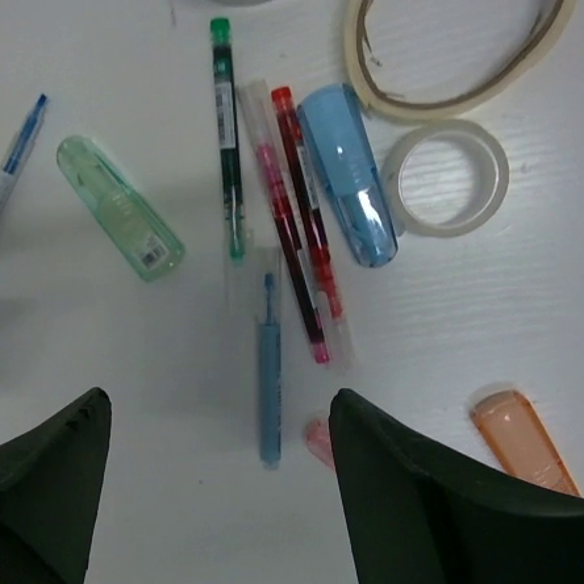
Q1. Left/right offset of the grey-white tape roll near (463,132) with respect to the end effector?
A1. right 0.107 m

Q2. How far the fingers are from the green pen near (221,26)?
A2. 0.182 m

Q3. Tool tip moves 0.2 m along its heading. Still short of the grey-white tape roll near (463,132) afterwards?
A3. nope

